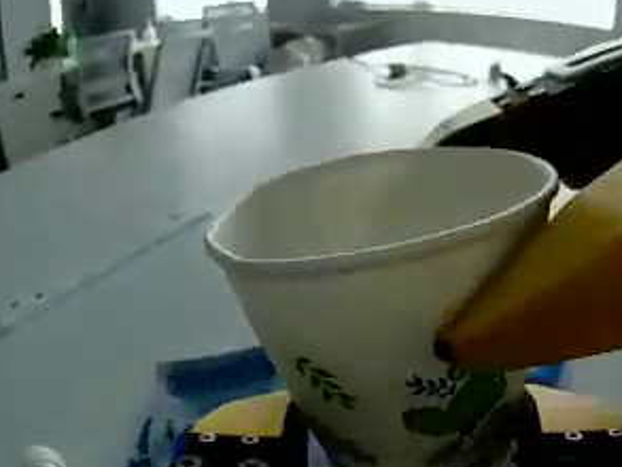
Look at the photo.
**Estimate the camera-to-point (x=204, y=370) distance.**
0.30m.

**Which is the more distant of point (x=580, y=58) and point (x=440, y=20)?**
Point (x=440, y=20).

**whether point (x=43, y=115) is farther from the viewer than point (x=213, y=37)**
Yes.

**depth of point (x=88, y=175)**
0.72m.

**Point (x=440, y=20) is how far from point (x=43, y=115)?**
2.66m.

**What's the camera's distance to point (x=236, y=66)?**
2.21m.

